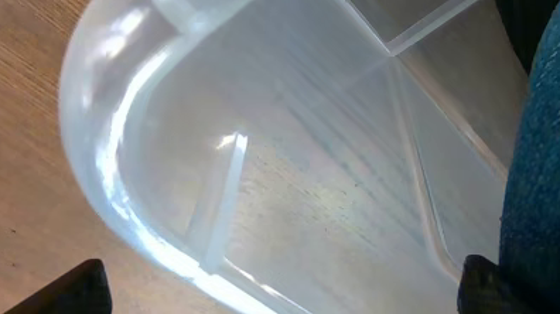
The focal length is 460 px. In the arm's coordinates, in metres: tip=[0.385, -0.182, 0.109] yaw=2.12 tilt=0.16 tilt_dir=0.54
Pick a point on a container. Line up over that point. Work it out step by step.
Container: pixel (294, 78)
Going straight down, the gripper lands at: (287, 36)
Gap right in the image ≈ 0.004 m
Gap up in the image ≈ -0.021 m
Image right, in the arm's axes = (cos(yaw), sin(yaw)) = (cos(2.12), sin(2.12)) = (-0.522, 0.853)
Image up, in the arm's axes = (-sin(yaw), cos(yaw)) = (-0.853, -0.522)
Move = gap right × image right + gap up × image up = 0.004 × (-0.522, 0.853) + (-0.021) × (-0.853, -0.522) = (0.016, 0.014) m
New position = tip + move = (0.385, -0.182) + (0.016, 0.014) = (0.401, -0.168) m
Length of the move = √(0.016² + 0.014²) = 0.021 m
Lined up to begin with (within 0.02 m)? 0.021 ≥ 0.02, so no
